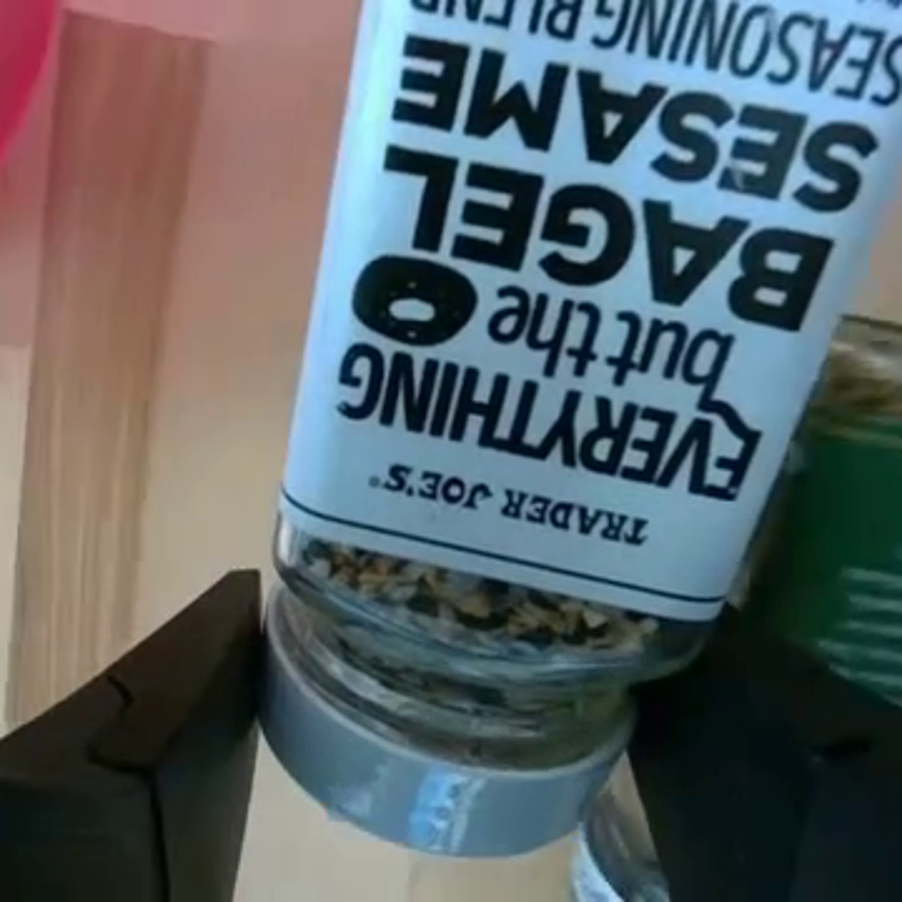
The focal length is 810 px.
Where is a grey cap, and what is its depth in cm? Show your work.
Location: (439, 805)
Edges: (262, 701), (587, 803)
Size in the image = sqrt((587 - 262)**2 + (803 - 701)**2) = 341 px
True size ~ 3.5 cm
Distance from the camera = focal length * true size / size in the image = 810 * 3.5 / 341 = 8.3 cm
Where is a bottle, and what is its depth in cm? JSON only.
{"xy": [617, 159], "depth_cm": 5.9}
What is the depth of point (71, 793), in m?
0.048
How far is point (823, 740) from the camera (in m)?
0.062
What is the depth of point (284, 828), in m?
0.167
